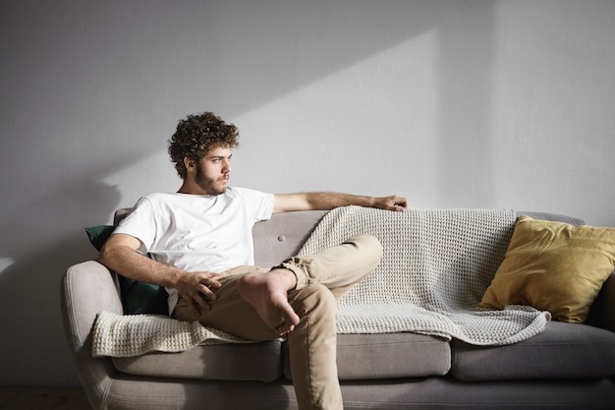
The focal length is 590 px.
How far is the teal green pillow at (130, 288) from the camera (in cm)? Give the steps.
Edge pixels: (108, 225), (150, 314)
Physical span ≈ 35.2 cm
Span in pixels = √((150 - 108)² + (314 - 225)²) = 98 px
Depth = focal length × physical span / span in pixels = 590 × 35.2 / 98 = 211.9 cm
